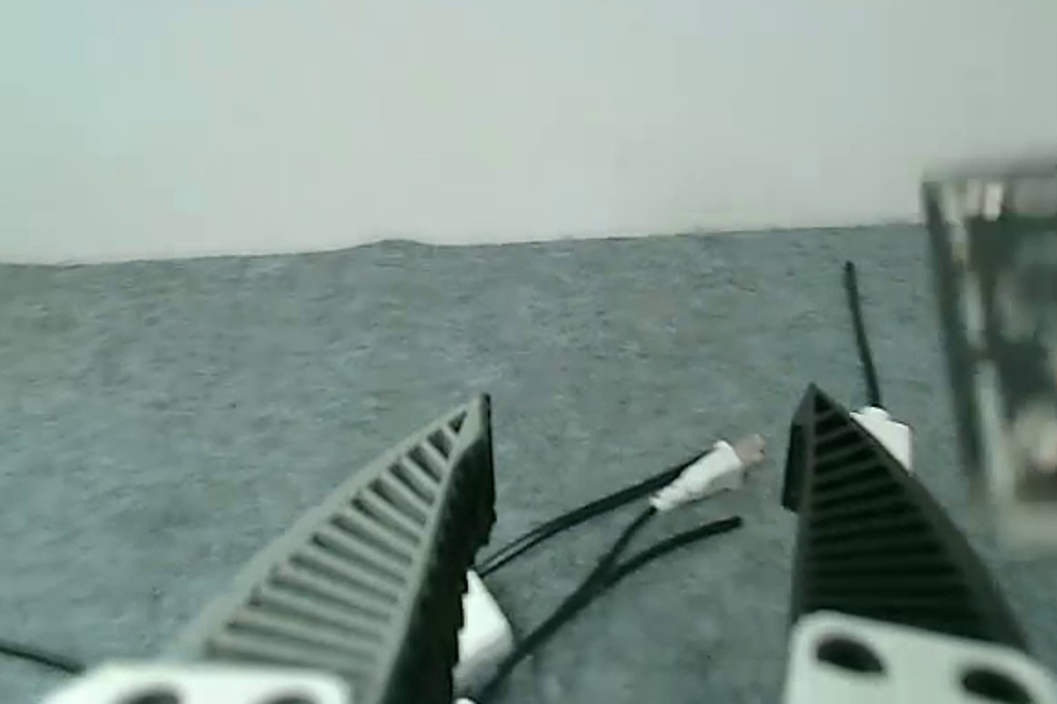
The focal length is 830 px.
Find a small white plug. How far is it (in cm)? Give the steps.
Pixel: (718, 472)
Edge pixels: (674, 509), (760, 437)
Apparent size = sqrt((760 - 674)^2 + (509 - 437)^2) = 112 px
Physical size: about 4.7 cm
Depth = focal length * physical size / apparent size = 830 * 4.7 / 112 = 34.8 cm
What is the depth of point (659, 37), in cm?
43.5
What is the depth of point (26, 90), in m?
0.437
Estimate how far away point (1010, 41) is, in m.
0.446
